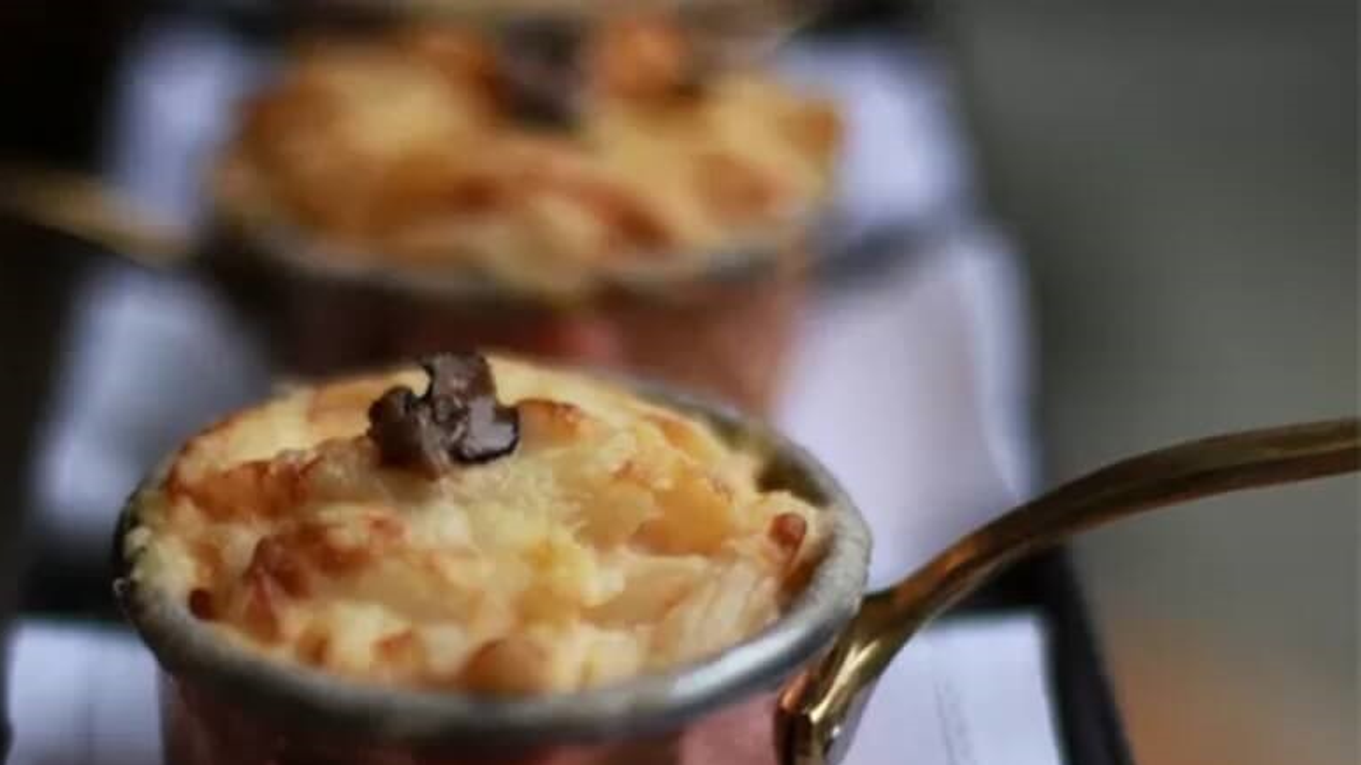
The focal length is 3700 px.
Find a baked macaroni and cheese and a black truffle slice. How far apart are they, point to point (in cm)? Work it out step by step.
Baked macaroni and cheese: pixel (472, 530), depth ~ 44.9 cm
Black truffle slice: pixel (443, 419), depth ~ 45.8 cm
Difference across the image ~ 1.4 cm
Depth difference = 45.8 - 44.9 = 0.9 cm
Straight-line distance = sqrt(difference across the image**2 + depth difference**2) = sqrt(1.4**2 + 0.9**2) = 1.7 cm
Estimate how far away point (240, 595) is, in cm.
44.1
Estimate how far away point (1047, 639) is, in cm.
52.5
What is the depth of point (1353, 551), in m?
0.601
